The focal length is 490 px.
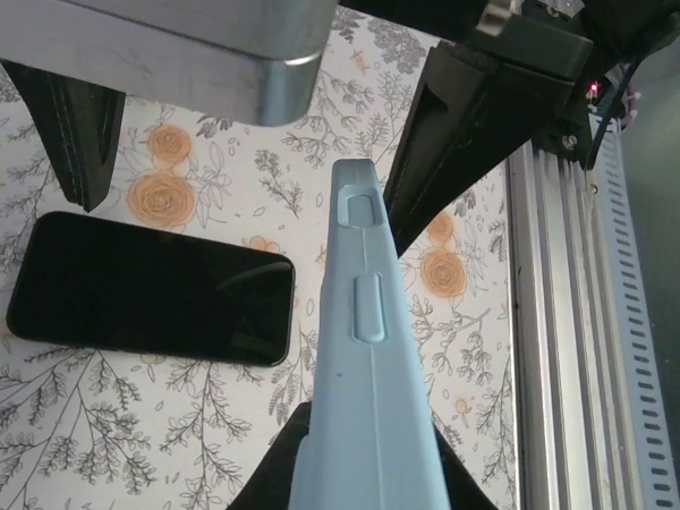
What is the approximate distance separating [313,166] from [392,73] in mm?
131

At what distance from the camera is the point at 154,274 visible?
0.920 feet

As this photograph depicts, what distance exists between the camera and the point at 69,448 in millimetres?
243

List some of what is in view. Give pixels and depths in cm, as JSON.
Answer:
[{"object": "phone", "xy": [151, 289], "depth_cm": 27.7}, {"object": "light blue case", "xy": [372, 346], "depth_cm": 6.8}, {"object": "table", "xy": [37, 460], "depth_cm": 23.6}]

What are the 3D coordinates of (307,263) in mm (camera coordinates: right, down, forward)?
(-21, 6, 328)

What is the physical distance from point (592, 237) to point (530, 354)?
143 mm

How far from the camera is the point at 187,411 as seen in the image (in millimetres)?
268

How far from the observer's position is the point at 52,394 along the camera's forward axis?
24.8 cm

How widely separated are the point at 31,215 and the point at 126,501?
6.33 inches

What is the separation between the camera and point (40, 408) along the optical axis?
0.244 meters

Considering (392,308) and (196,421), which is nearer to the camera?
(392,308)

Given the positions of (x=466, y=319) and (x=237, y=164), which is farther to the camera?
(x=466, y=319)

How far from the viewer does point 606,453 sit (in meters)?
0.361

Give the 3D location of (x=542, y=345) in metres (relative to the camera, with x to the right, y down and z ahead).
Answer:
(0.157, 0.070, 0.376)

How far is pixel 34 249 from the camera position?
0.260 metres

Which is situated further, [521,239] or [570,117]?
[570,117]

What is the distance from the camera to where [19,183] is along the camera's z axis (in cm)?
27.7

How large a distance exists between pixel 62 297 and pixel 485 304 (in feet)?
0.923
